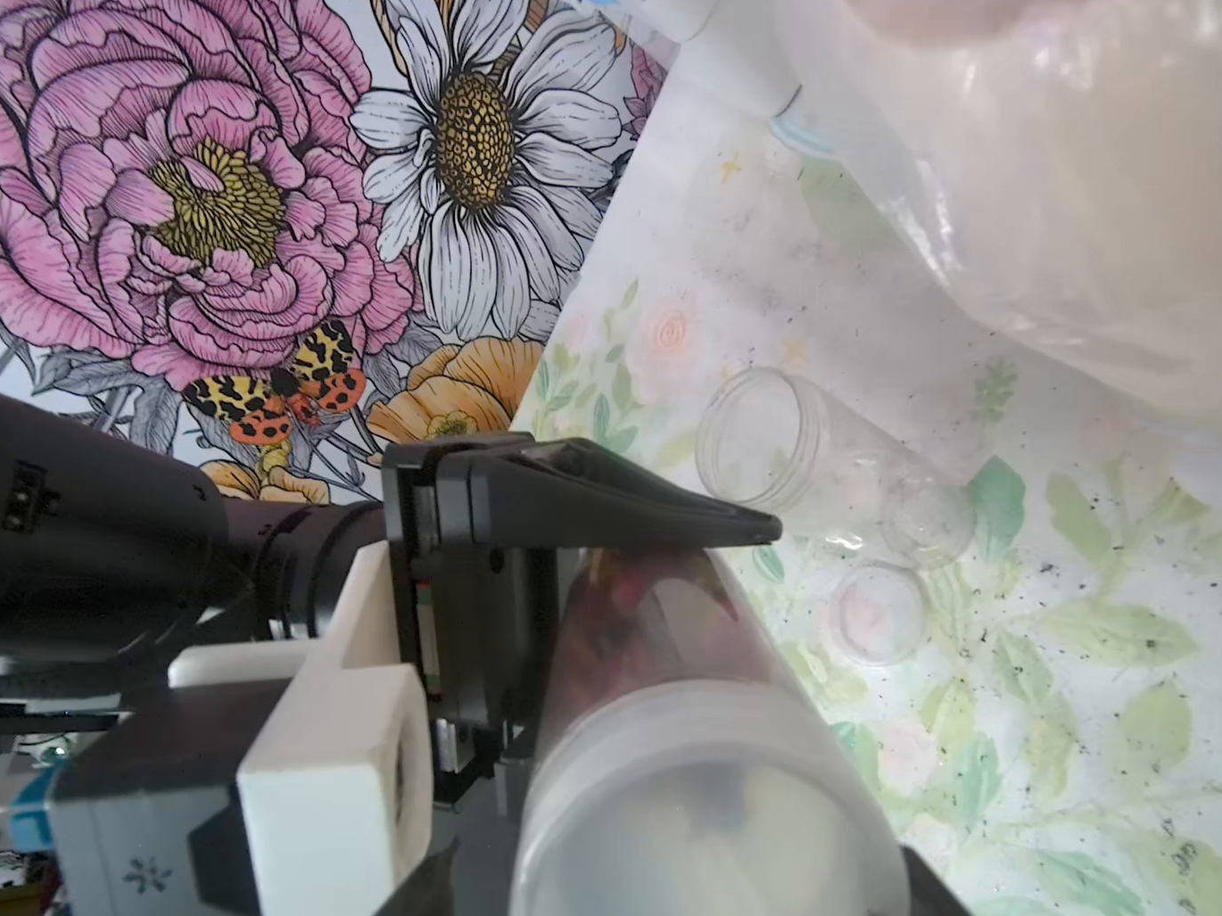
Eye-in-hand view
Query: If the items were listed from top to bottom as they appear in the image, would the empty jar come after the loose lid? Answer in JSON.
Result: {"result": "no"}
Query: Reading the photo as a north-up map, which of the empty jar or the loose lid would you reach first when walking in from its northern edge? Answer in JSON.
Result: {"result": "the empty jar"}
Query: To get the loose lid sharp after focusing on the empty jar, would the focus have to move farther out? Answer in JSON.
Result: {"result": "yes"}
Query: Would the loose lid sit on the right once the photo is rotated through 180 degrees? Answer in JSON.
Result: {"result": "no"}
Query: Bucketing x into two bins where bin 0 is the right half, which does the loose lid fall in, column 0 or column 1? Answer in JSON.
Result: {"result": "column 0"}
